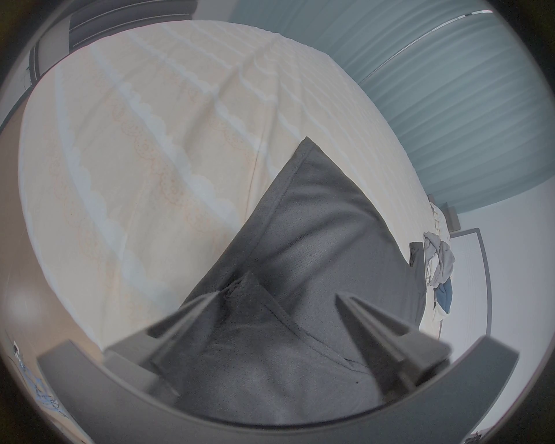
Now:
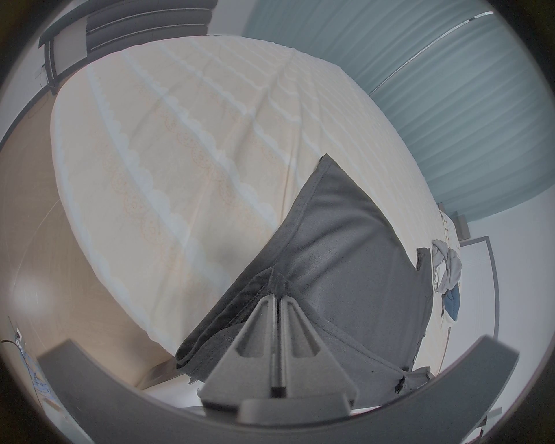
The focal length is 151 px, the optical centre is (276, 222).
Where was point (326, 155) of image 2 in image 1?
[306, 139]
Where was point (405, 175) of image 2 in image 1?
[396, 165]
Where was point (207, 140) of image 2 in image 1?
[155, 126]
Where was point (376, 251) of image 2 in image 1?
[367, 250]
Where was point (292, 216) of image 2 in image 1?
[260, 214]
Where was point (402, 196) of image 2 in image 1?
[393, 187]
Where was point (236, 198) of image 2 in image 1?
[184, 195]
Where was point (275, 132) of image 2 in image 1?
[243, 113]
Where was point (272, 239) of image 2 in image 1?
[231, 247]
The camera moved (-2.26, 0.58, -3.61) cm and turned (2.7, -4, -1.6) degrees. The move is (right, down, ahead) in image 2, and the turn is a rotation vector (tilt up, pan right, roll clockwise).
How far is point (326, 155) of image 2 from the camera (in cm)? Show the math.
Match in image 1: (306, 139)
Lens distortion: too large to triangulate
Depth by eye ≈ 21.5 cm
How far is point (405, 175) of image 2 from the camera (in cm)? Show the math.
Match in image 1: (396, 165)
Lens distortion: too large to triangulate
Depth by eye ≈ 49.2 cm
